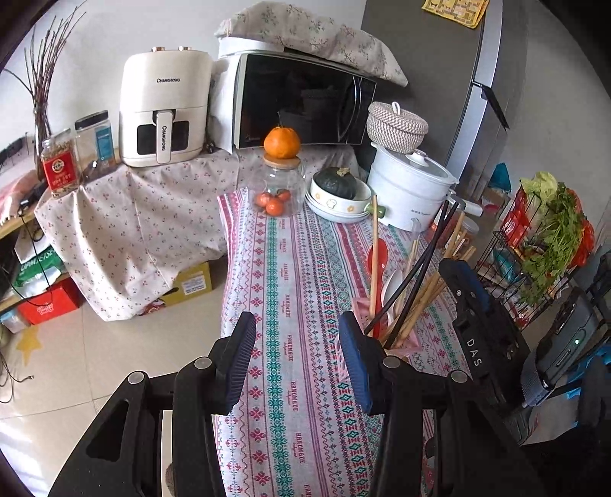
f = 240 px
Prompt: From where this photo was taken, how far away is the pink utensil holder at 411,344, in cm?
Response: about 24.1 centimetres

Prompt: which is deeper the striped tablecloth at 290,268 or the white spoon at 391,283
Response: the striped tablecloth

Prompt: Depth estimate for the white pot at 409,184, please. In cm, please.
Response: about 49.0 centimetres

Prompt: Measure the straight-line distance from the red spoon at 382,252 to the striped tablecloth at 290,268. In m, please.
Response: about 0.201 metres

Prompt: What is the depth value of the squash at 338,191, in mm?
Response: about 509 millimetres

